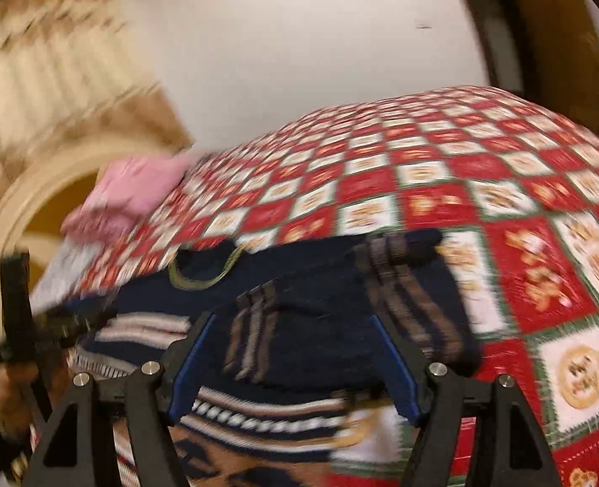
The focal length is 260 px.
Question: Looking at this photo, what's the depth of the point at [112, 245]?
A: 48 centimetres B: 79 centimetres C: 131 centimetres
Answer: B: 79 centimetres

Question: The point at [271, 404] to the point at [111, 390], how far?
A: 23 centimetres B: 38 centimetres C: 14 centimetres
Answer: C: 14 centimetres

Question: Measure how far the point at [329, 28] and the point at [309, 394] are from each other.
A: 214 centimetres B: 792 centimetres C: 111 centimetres D: 411 centimetres
Answer: A: 214 centimetres

Question: Estimate how far from the lens the point at [271, 404] is.
A: 7 centimetres B: 11 centimetres C: 26 centimetres D: 17 centimetres
Answer: D: 17 centimetres

Question: The point at [111, 390] or the point at [195, 138]: which one is nearer the camera?
A: the point at [195, 138] B: the point at [111, 390]
Answer: B: the point at [111, 390]

Question: Kindly provide the distance between the point at [112, 245] and the point at [110, 59].
A: 202 centimetres B: 133 centimetres
Answer: B: 133 centimetres

